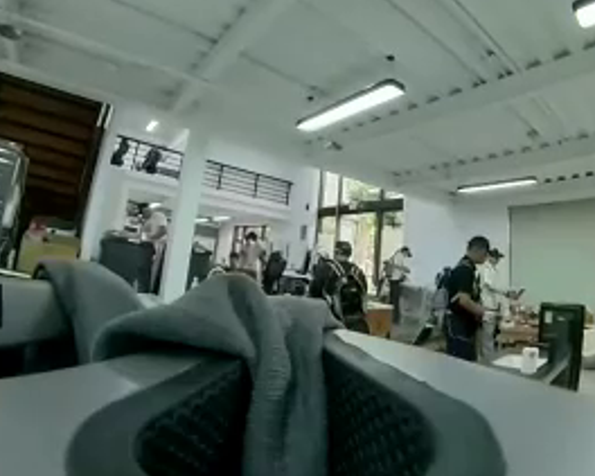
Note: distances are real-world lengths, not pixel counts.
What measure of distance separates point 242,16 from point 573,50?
246.0 centimetres

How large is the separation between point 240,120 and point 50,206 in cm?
269.3

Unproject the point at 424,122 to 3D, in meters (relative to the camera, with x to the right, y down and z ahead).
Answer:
(1.231, -1.065, 3.017)

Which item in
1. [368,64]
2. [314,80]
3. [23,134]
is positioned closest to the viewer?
[368,64]

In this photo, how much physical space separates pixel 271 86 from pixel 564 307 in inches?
131.18

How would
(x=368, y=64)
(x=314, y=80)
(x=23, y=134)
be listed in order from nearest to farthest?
(x=368, y=64), (x=314, y=80), (x=23, y=134)

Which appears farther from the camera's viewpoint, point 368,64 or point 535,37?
point 368,64

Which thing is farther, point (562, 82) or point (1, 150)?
point (1, 150)

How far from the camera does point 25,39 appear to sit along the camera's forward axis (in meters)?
2.364

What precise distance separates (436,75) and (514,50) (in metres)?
0.686

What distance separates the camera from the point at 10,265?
262.2 centimetres

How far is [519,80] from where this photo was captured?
2.241 m

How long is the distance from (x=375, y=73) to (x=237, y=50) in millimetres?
1206

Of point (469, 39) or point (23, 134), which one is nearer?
point (469, 39)

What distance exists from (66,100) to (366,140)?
358.6 centimetres

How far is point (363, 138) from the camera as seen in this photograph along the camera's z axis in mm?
3666

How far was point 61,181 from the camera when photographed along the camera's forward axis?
3786 millimetres

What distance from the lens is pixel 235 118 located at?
3.782 meters

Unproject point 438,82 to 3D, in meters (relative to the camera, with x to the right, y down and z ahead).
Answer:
(1.234, -1.301, 2.608)

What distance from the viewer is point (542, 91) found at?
7.049 ft

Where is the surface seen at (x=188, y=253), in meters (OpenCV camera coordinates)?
(-1.152, 0.189, 3.574)

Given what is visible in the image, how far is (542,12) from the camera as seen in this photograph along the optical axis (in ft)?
5.135

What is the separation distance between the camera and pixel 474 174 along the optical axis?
4.326 meters
